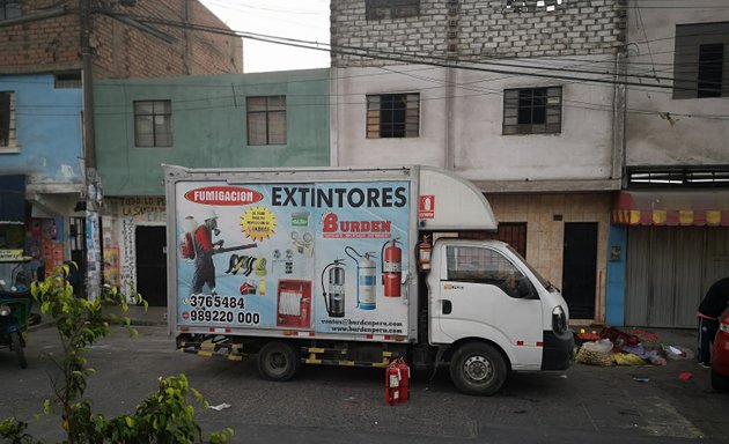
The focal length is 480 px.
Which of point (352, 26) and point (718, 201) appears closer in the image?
point (718, 201)

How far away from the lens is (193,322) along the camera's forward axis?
6926 millimetres

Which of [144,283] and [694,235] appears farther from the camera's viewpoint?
[144,283]

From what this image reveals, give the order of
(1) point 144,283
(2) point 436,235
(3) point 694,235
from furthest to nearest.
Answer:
(1) point 144,283 → (3) point 694,235 → (2) point 436,235

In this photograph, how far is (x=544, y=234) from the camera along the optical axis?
1142cm

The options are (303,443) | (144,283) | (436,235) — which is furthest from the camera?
(144,283)

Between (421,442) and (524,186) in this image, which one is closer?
(421,442)

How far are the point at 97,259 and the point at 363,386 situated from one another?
24.4 feet

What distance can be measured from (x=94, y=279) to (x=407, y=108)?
8.19m

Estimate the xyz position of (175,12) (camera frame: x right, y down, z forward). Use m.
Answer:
(-6.35, -7.04, 16.16)

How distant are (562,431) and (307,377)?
11.7ft

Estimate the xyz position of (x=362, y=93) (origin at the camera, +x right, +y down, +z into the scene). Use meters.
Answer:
(-0.04, -3.13, 11.70)

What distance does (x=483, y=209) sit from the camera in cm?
631

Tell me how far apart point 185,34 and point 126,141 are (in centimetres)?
610

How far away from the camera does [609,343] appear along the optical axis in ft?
27.2

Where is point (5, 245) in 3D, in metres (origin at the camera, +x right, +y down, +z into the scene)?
(-9.04, 0.60, 12.12)

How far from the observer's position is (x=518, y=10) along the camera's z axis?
11.1 meters

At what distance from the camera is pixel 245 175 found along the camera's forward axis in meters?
6.81

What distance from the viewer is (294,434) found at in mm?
5156

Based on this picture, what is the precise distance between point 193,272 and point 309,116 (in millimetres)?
6105

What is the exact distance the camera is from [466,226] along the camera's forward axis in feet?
20.7

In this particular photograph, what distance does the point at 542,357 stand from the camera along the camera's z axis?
20.4ft

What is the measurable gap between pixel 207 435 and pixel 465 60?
30.8 feet
